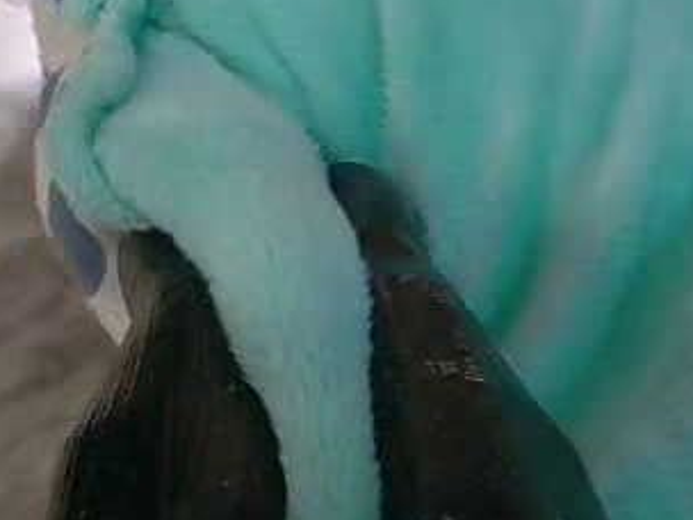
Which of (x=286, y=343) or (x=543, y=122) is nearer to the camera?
(x=286, y=343)

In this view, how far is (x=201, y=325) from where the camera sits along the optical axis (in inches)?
2.58

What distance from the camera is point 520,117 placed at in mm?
110

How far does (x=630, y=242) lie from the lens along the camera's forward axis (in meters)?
0.108

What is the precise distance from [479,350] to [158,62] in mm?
44

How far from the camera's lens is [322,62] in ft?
0.329

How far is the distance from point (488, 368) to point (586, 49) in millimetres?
62

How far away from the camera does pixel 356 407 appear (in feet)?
0.209

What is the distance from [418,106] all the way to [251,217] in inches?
1.61

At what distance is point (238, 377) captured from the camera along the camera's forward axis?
6.3 centimetres

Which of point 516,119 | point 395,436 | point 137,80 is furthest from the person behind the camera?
point 516,119

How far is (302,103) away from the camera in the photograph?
0.099 meters

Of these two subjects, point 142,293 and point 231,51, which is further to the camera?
point 231,51

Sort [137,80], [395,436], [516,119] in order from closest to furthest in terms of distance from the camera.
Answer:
1. [395,436]
2. [137,80]
3. [516,119]

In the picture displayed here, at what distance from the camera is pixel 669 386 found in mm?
99

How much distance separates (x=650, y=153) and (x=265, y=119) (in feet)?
0.175

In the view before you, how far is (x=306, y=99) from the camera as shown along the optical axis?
99 mm

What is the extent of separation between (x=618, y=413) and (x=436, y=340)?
0.128ft

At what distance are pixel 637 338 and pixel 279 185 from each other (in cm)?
4.9

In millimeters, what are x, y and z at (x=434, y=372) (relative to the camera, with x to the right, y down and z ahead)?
(6, 7, 64)

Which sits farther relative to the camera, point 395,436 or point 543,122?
point 543,122

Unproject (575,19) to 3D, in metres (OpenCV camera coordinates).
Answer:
(0.028, -0.030, 0.116)

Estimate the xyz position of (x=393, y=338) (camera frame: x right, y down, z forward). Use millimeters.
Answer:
(3, 5, 66)
